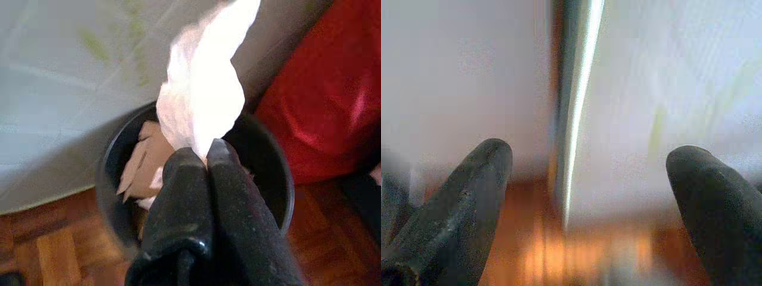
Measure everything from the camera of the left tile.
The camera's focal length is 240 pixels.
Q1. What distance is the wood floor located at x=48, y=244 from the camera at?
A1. 56.7 cm

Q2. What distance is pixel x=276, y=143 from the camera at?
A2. 40.1 cm

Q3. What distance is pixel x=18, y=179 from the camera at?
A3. 47.2 cm

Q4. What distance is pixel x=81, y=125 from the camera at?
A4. 39.1 cm

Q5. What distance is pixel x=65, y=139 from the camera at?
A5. 40.7 cm

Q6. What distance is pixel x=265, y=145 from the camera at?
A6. 41.3 cm

